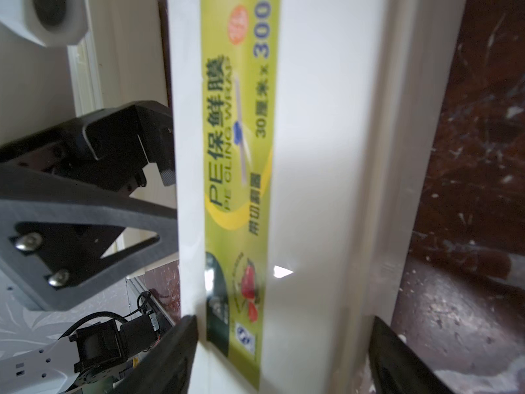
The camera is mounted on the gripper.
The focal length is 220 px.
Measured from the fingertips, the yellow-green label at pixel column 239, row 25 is 4 inches away.
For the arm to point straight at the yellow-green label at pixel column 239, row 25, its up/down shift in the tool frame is 4 inches up.
